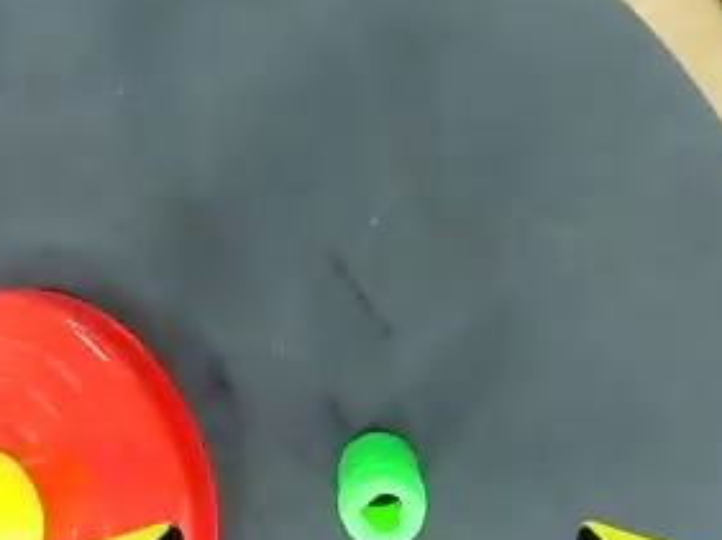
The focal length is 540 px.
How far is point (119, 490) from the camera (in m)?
0.17
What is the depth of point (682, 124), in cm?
19.9
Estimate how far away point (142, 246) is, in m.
0.19
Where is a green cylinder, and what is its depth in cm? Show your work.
Pixel: (382, 487)
Edge pixels: (339, 492), (423, 492)
Span in the image = 423 − 339 = 84 px
Physical span ≈ 2.3 cm
Depth = focal length × physical span ÷ span in the image = 540 × 2.3 ÷ 84 = 14.8 cm
